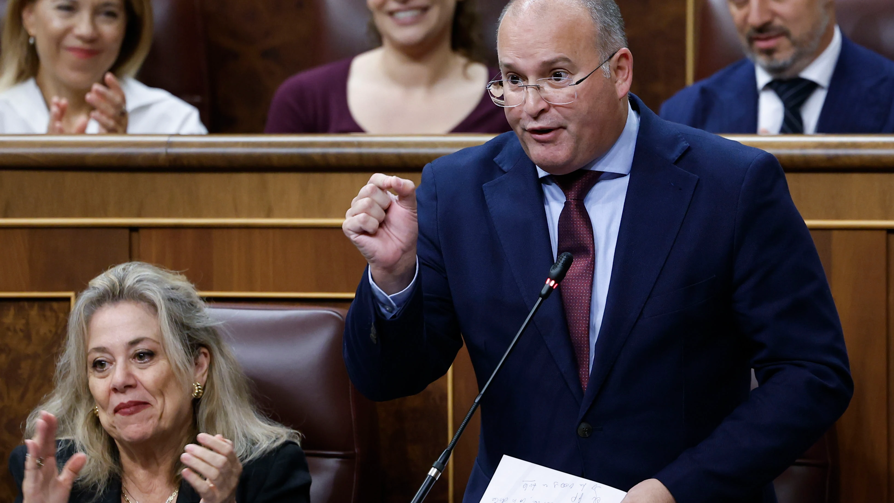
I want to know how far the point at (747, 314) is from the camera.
The depth is 2.05 meters.
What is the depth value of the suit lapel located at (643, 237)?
Maybe 2.10 meters.
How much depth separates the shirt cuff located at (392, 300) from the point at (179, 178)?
About 0.66 meters further away.
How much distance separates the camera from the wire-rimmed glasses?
The camera is 2.06 meters from the wire-rimmed glasses.
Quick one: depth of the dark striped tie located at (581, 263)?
About 2.13 meters from the camera.
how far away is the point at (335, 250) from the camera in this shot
Looks like 2.66 meters.
